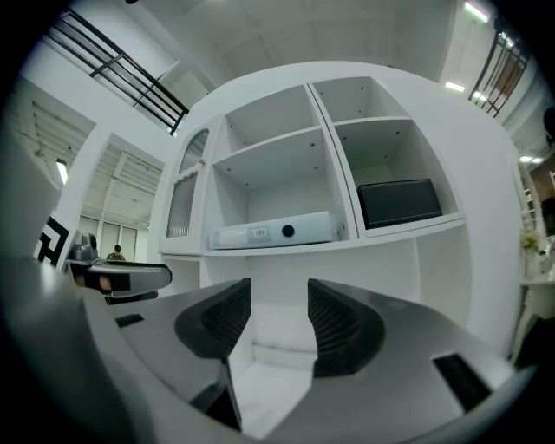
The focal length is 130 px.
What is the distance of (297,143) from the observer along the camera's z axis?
0.379 meters

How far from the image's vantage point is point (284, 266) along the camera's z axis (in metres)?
0.518

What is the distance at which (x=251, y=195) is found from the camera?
0.650 m

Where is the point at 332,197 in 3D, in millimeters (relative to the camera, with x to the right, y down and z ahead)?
(193, -78, 459)

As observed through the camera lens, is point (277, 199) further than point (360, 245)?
Yes

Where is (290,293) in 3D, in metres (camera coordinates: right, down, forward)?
(0.042, 0.300, 0.484)

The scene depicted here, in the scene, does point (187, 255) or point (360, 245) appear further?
point (187, 255)

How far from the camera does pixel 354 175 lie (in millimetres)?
496

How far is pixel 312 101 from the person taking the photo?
1.189 feet

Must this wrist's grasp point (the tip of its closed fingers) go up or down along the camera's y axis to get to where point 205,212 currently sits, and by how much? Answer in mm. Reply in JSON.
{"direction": "up", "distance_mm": 71}

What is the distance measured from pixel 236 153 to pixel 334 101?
51.4cm

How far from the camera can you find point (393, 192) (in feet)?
0.762

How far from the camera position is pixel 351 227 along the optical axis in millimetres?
243

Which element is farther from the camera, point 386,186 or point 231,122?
point 231,122

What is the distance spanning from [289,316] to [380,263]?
408 mm

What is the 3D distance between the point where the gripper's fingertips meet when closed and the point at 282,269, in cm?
44.0

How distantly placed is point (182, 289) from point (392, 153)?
3.456 ft

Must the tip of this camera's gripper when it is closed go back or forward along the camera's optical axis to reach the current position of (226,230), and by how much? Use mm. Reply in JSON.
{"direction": "forward", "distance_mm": 229}

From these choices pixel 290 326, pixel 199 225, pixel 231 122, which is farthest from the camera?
pixel 231 122

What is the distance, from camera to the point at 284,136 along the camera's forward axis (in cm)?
35.6

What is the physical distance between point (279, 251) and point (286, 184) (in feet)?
1.284

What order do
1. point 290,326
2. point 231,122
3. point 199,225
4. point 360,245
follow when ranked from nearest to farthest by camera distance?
point 360,245 < point 199,225 < point 290,326 < point 231,122

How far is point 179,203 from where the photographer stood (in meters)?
0.453

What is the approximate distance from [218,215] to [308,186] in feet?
1.264

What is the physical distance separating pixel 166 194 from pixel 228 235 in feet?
1.550

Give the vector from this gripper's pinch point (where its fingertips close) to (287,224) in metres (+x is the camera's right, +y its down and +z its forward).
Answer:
(0.024, -0.041, 0.171)

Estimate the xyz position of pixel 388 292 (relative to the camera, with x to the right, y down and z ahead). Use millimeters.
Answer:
(399, 273, 365)
